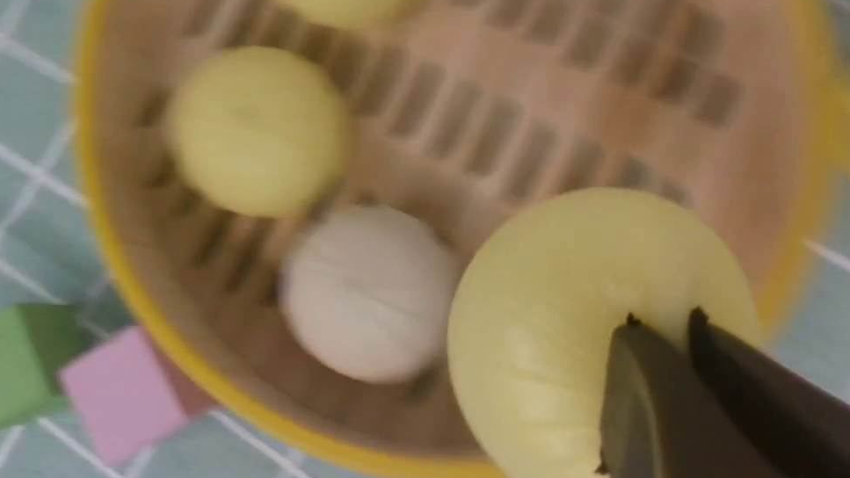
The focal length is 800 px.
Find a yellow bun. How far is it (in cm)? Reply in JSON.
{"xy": [258, 115], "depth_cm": 23.9}
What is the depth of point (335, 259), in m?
0.23
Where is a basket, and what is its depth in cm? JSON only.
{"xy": [610, 58], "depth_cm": 26.7}
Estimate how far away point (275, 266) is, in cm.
26.8
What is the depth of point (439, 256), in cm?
23.9
